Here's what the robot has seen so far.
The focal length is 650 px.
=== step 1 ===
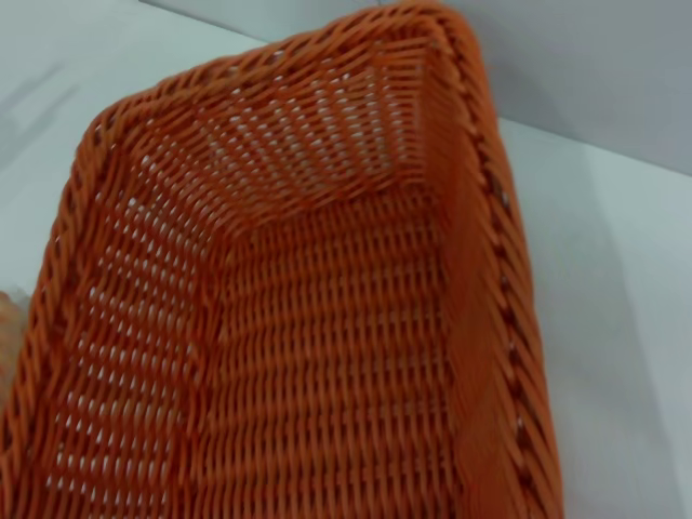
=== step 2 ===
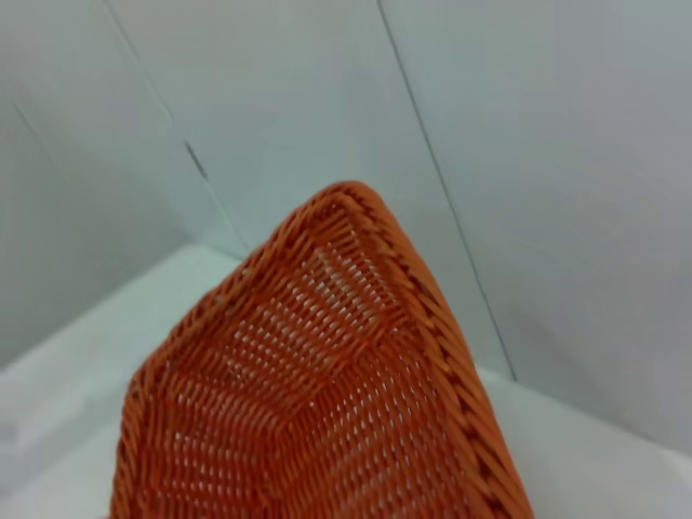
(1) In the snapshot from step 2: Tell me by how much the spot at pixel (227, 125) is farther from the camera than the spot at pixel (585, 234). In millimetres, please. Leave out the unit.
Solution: 251
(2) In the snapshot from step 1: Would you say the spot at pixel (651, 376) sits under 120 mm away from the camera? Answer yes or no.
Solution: no
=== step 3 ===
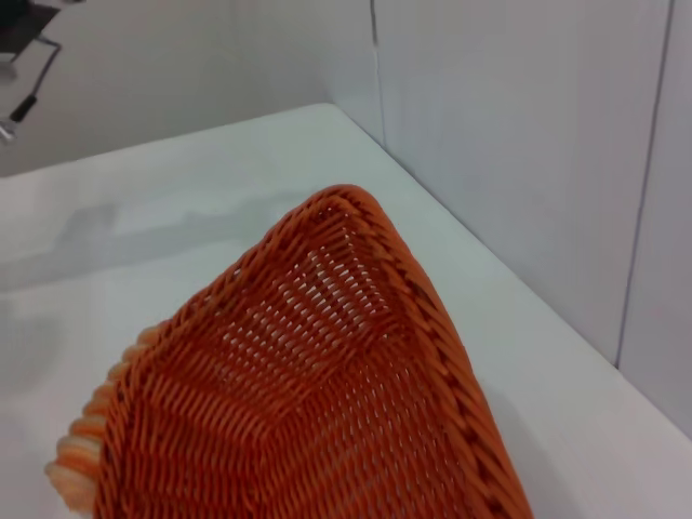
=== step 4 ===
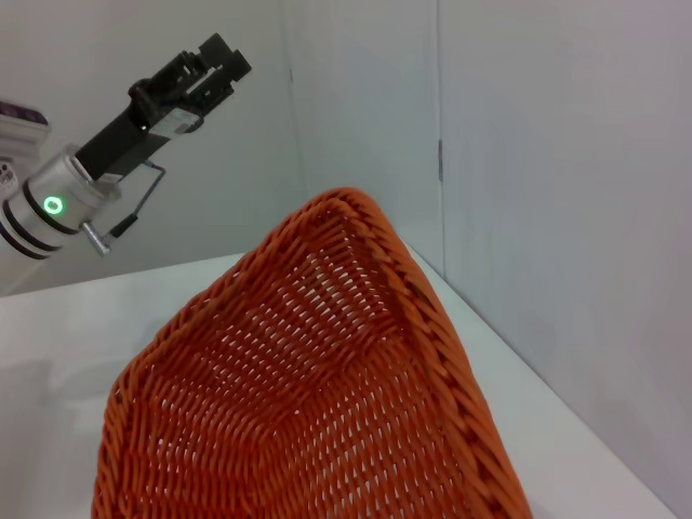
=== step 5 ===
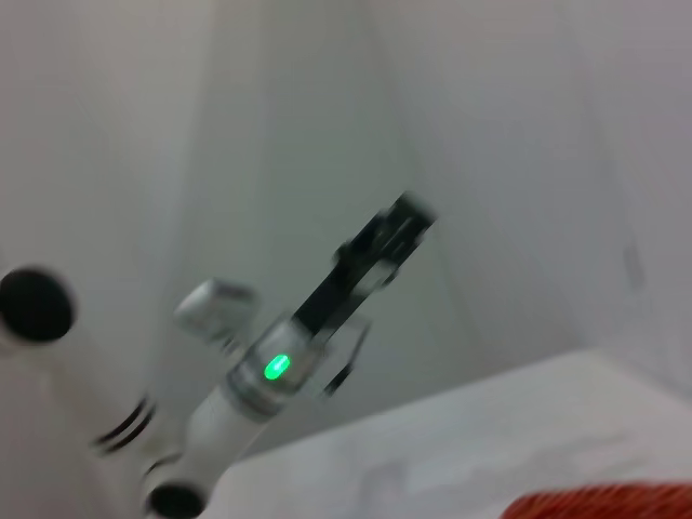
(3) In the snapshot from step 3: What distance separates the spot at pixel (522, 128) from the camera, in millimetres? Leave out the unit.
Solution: 488
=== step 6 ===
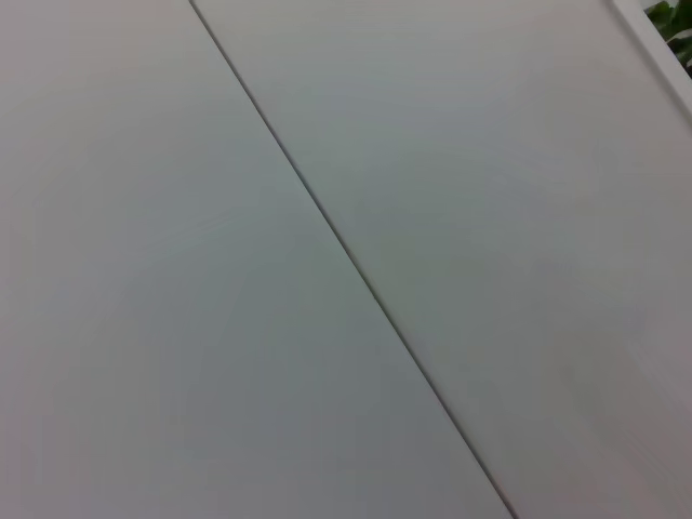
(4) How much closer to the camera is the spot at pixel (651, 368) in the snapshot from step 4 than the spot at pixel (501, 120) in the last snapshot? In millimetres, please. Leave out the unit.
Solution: 169
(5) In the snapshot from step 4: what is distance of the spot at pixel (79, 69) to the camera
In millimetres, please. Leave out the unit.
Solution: 1054
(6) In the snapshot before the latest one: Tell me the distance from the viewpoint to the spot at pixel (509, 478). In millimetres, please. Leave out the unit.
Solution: 647
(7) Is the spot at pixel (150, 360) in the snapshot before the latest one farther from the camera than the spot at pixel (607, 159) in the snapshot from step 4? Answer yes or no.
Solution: yes
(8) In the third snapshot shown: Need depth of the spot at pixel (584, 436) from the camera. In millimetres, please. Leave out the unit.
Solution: 421
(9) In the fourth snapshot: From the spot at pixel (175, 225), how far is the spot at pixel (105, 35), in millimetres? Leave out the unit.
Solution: 367
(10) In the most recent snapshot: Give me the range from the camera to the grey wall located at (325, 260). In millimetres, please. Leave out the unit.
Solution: 504
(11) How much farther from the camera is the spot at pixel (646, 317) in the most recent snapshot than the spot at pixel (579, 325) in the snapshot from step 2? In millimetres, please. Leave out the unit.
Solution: 207
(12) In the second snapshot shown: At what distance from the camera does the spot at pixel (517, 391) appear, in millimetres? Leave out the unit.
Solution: 493
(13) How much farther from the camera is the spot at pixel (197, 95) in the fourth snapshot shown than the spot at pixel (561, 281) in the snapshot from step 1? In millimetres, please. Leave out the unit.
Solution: 174
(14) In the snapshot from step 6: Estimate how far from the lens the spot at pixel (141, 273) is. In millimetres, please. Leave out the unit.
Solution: 448
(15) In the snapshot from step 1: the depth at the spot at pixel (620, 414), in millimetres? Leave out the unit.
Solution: 290
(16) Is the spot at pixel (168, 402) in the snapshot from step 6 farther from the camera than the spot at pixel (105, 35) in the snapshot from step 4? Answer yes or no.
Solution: no
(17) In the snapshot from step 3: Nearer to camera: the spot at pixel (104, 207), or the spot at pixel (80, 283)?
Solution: spot at pixel (80, 283)
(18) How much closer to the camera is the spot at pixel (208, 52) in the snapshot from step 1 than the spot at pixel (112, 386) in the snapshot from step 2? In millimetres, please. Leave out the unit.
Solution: 161
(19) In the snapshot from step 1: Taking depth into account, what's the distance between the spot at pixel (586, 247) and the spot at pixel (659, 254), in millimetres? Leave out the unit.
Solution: 34
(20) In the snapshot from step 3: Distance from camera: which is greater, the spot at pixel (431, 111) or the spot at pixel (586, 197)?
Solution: spot at pixel (431, 111)
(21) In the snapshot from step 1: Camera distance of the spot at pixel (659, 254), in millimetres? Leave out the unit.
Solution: 324
